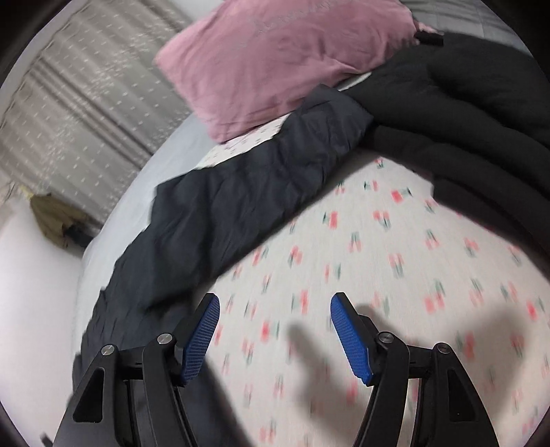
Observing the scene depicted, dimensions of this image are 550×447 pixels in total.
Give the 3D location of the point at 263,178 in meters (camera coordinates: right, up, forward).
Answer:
(-0.014, 0.072, 0.236)

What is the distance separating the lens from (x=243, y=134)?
0.388 metres

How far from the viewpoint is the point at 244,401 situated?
0.457ft

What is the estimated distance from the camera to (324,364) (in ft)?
0.414

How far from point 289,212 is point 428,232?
0.127m

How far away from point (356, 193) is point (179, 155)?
649 millimetres

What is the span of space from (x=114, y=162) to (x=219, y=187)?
2.222 meters

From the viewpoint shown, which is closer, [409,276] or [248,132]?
[409,276]

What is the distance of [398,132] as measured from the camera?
146mm

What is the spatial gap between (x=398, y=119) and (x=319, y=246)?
13.4cm

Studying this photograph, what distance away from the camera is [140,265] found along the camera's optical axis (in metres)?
0.274

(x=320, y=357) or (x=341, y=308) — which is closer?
(x=341, y=308)

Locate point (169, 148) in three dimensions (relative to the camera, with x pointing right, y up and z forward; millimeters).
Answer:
(-497, 436, 834)

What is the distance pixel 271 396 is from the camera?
13.2cm

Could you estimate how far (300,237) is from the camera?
19.0cm

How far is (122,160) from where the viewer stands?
165.0 centimetres

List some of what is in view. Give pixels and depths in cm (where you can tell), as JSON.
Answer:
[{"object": "jacket", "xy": [234, 206], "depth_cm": 24.0}, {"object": "white cherry-print sheet", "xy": [395, 275], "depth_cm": 12.7}, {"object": "pink pillow", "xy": [285, 58]}]

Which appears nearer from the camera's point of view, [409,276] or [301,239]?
[409,276]
